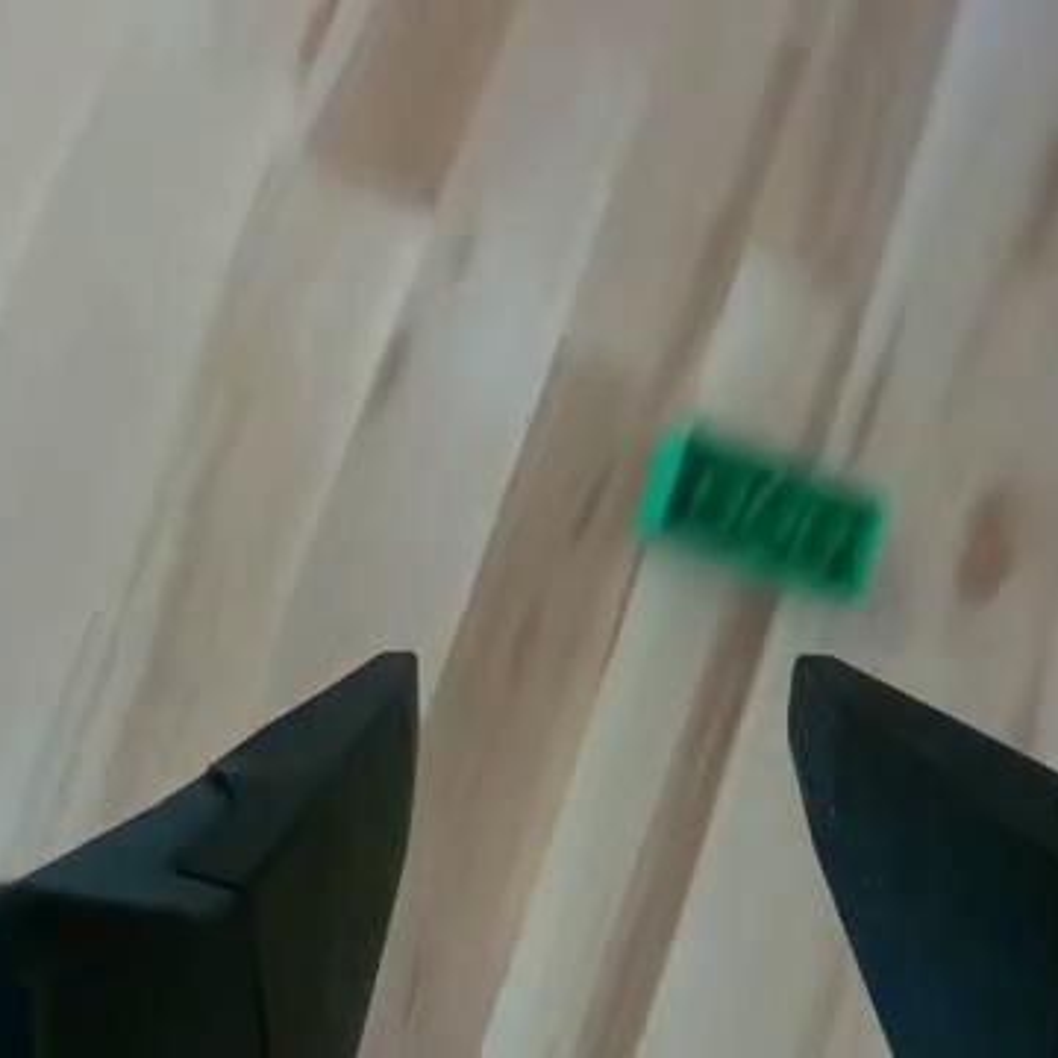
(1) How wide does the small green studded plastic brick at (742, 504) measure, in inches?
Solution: 1.2 in
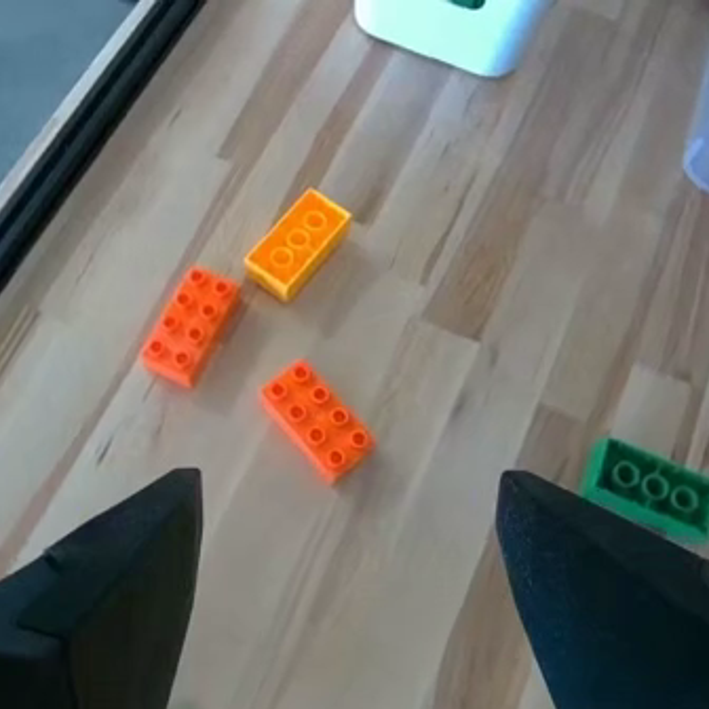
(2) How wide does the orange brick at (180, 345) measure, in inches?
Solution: 1.3 in
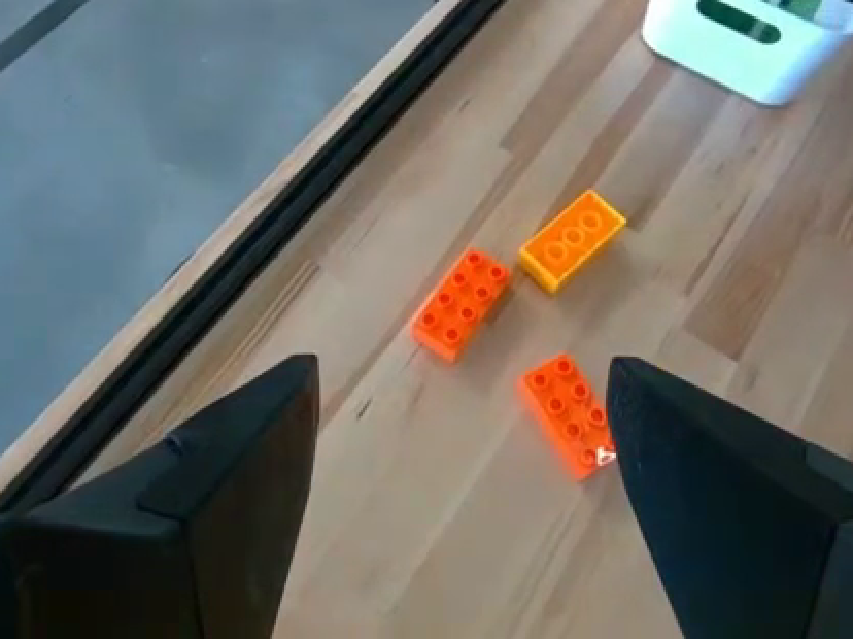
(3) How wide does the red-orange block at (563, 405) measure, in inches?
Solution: 1.3 in
